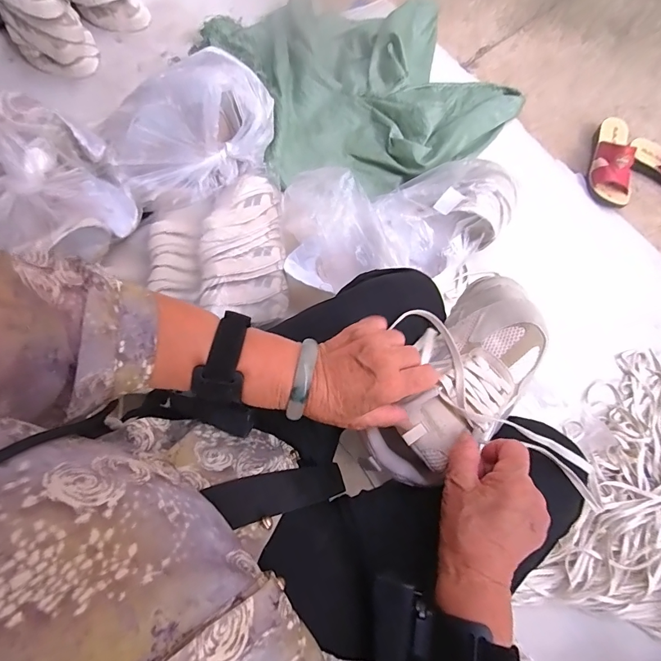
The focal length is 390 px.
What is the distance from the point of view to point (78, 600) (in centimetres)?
14.3

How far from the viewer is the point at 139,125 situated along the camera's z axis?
0.705m

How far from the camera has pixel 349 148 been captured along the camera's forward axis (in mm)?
944

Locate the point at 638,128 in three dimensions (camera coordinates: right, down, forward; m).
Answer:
(0.792, -0.519, 0.998)

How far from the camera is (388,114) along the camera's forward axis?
0.930 metres

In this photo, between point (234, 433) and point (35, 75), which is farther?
point (35, 75)

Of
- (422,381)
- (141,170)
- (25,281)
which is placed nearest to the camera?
(25,281)

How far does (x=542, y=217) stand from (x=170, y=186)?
82.2cm

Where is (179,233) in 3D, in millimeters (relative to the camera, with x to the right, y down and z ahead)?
(-288, -185, 739)

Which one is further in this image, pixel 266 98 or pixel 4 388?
pixel 266 98

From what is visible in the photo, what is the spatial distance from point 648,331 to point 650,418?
187 mm

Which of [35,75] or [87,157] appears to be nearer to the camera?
[87,157]

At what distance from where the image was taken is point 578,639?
2.231 ft

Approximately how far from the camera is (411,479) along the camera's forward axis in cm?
36.7

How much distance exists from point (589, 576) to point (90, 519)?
825mm

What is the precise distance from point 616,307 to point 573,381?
20.3 cm

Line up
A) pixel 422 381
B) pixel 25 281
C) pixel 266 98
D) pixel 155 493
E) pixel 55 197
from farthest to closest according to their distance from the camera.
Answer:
pixel 266 98 → pixel 55 197 → pixel 422 381 → pixel 25 281 → pixel 155 493

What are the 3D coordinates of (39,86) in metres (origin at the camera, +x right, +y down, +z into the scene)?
(-0.806, -0.675, 1.076)

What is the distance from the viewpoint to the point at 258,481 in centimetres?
29.2

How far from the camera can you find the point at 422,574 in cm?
33.2

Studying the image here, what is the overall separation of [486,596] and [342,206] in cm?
54.9

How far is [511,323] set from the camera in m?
0.382

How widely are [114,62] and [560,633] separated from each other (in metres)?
1.664
